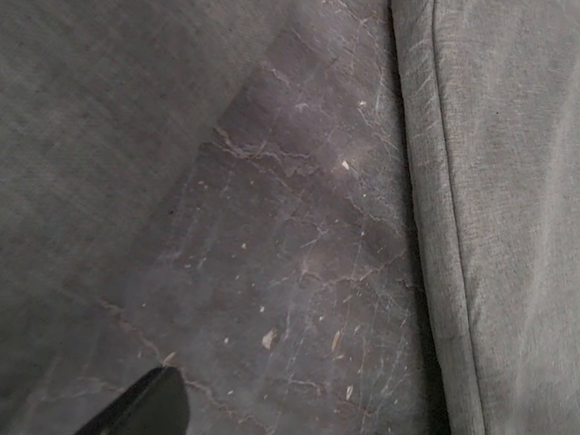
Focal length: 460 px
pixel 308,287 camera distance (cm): 18.8
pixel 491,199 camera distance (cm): 20.1
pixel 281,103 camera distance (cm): 17.8
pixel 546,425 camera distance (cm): 23.0
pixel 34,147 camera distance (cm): 10.5
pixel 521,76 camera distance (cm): 22.3
